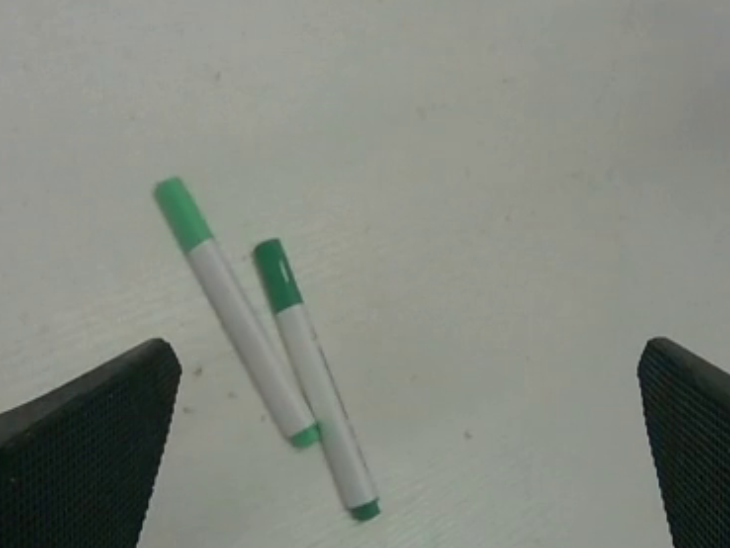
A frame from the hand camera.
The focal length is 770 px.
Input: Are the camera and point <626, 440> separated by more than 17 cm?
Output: Yes
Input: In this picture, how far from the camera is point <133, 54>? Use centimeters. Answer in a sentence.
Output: I'd estimate 34.3 cm.
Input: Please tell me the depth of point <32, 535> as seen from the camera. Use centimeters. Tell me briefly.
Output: About 10.2 cm.
